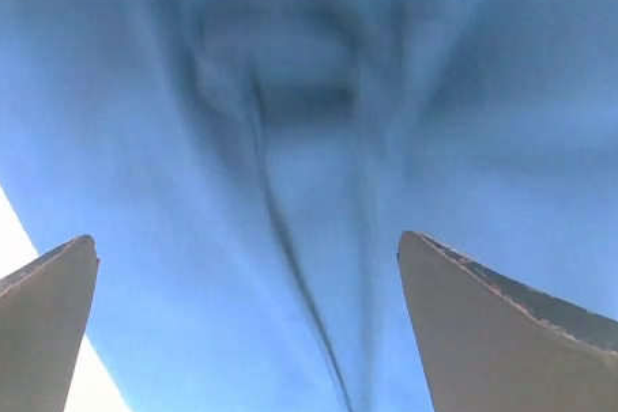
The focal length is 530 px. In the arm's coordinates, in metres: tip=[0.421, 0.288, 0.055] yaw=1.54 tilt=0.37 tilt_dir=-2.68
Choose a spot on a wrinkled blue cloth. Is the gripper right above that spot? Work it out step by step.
Wrinkled blue cloth: pixel (277, 82)
Where the gripper would land: (269, 169)
Error right in the image ≈ 0.001 m
Error up in the image ≈ 0.031 m
Image right, in the arm's axes = (cos(yaw), sin(yaw)) = (cos(1.54), sin(1.54)) = (0.031, 1.000)
Image up, in the arm's axes = (-sin(yaw), cos(yaw)) = (-1.000, 0.031)
Move = error right × image right + error up × image up = 0.001 × (0.031, 1.000) + 0.031 × (-1.000, 0.031) = (-0.031, 0.002) m
Target = tip + move = (0.421, 0.288) + (-0.031, 0.002) = (0.390, 0.290) m
Distance to move = √((-0.031)² + 0.002²) = 0.031 m
Lined up (within 0.02 m)? 0.031 ≥ 0.02, so no
